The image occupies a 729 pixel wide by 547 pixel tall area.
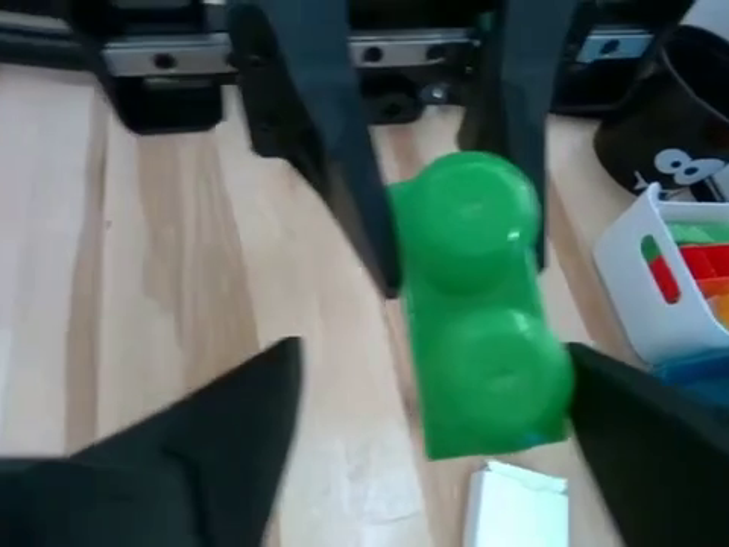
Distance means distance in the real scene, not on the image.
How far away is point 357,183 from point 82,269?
260 millimetres

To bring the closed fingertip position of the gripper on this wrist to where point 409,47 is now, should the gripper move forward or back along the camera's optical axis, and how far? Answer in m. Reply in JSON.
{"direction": "forward", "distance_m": 0.042}

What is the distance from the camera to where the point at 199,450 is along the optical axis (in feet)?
0.203

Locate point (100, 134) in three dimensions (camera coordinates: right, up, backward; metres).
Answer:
(-0.189, 0.100, -0.362)

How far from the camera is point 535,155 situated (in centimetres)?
12.6

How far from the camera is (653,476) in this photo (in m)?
0.073

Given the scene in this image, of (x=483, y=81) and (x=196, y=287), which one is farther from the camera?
(x=196, y=287)

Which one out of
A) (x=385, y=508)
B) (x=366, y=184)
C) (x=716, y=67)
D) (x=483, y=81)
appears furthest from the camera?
(x=716, y=67)

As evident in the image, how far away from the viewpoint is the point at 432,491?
1.000 feet

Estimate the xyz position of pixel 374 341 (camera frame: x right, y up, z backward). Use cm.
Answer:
(0.7, -4.7, -34.3)

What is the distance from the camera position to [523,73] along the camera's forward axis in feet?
0.430

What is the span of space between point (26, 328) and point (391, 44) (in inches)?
10.36

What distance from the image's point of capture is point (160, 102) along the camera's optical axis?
16.8 centimetres

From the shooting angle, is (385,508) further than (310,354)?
No

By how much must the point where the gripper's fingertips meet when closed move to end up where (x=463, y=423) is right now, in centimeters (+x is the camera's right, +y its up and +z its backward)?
(0.3, -0.9, 1.7)

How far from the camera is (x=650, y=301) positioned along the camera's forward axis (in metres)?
0.385

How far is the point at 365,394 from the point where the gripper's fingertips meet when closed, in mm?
224

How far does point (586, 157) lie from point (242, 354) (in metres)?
0.412

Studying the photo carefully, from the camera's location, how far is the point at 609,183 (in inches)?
19.85

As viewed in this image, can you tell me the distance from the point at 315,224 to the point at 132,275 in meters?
0.130

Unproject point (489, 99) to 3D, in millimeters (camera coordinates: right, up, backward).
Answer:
(36, 49, -138)

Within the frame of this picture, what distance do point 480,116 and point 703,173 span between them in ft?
1.422

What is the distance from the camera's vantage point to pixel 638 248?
0.397m

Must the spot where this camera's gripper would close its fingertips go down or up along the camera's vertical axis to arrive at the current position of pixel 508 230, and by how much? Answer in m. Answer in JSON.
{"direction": "up", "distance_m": 0.027}

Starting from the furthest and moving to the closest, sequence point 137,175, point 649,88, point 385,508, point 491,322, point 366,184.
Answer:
point 649,88, point 137,175, point 385,508, point 366,184, point 491,322

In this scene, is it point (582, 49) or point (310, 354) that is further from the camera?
point (310, 354)

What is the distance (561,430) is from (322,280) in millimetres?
271
